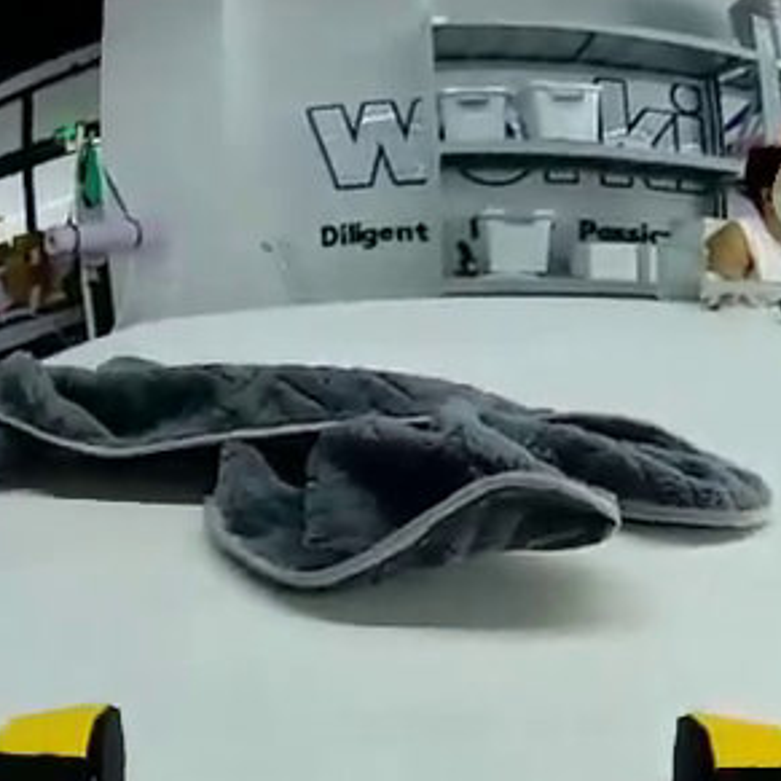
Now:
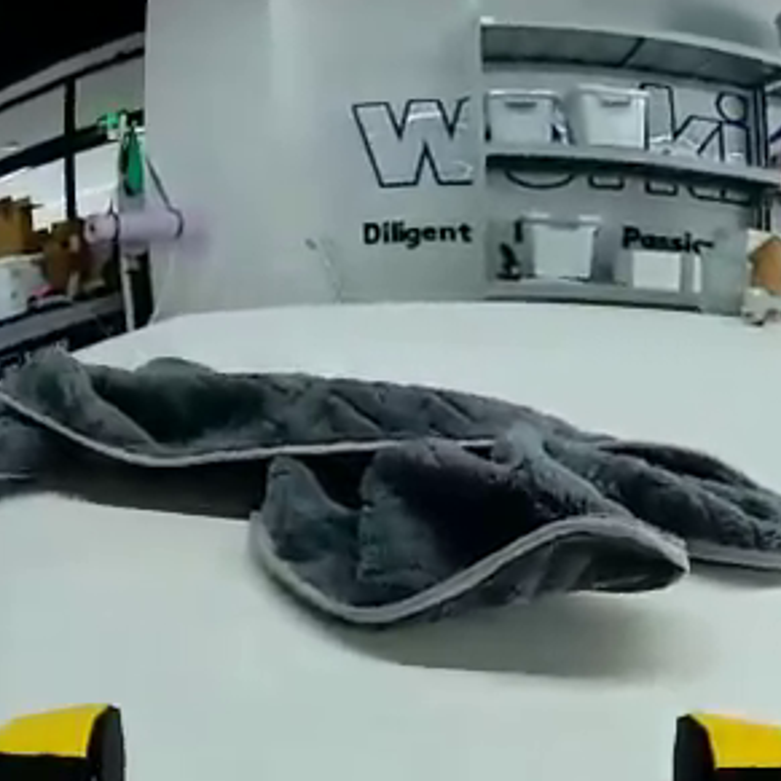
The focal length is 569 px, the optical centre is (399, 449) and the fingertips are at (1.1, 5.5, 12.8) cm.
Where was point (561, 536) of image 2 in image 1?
[491, 492]
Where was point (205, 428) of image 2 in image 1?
[160, 418]
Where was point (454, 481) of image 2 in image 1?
[393, 453]
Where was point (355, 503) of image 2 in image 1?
[302, 480]
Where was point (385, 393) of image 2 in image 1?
[328, 376]
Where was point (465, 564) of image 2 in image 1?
[399, 524]
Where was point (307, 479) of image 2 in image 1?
[256, 460]
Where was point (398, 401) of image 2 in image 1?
[341, 383]
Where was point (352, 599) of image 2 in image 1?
[298, 566]
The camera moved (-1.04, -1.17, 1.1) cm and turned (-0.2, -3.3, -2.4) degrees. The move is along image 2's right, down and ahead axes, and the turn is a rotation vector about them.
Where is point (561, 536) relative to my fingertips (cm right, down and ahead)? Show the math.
Same point in image 1: (491, 492)
Lens distortion: too large to triangulate
Estimated depth ≈ 16.9 cm
Right of the camera ≈ 5.0 cm
Down from the camera ≈ 2.7 cm
From the fingertips = (right, down, depth) - fingertips = (5.0, 2.7, 16.9) - (1.1, 5.5, 12.8) = (3.9, -2.8, 4.1) cm
If I closed now, would that point be between the fingertips? no
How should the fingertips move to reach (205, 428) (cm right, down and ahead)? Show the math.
Same point in image 1: (160, 418)
Lens distortion: too large to triangulate
Estimated depth ≈ 28.8 cm
Right of the camera ≈ -10.3 cm
Down from the camera ≈ -1.1 cm
From the fingertips = (right, down, depth) - fingertips = (-10.3, -1.1, 28.8) - (1.1, 5.5, 12.8) = (-11.4, -6.6, 16.0) cm
If I closed now, would that point be between the fingertips? no
